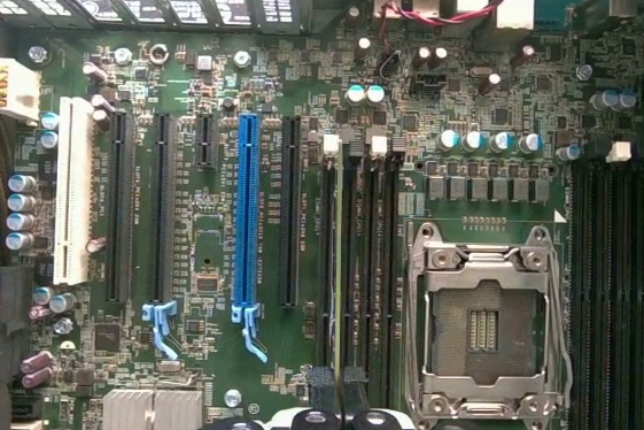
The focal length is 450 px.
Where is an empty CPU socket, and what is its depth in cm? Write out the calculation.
Location: (486, 329)
Edge pixels: (481, 244), (488, 417)
Size in the image = √((488 - 481)² + (417 - 244)²) = 173 px
True size ≈ 8.4 cm
Distance from the camera = focal length · true size / size in the image = 450 · 8.4 / 173 = 21.8 cm
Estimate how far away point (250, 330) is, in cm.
21.0
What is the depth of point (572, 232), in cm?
22.4
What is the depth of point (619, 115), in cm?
22.6
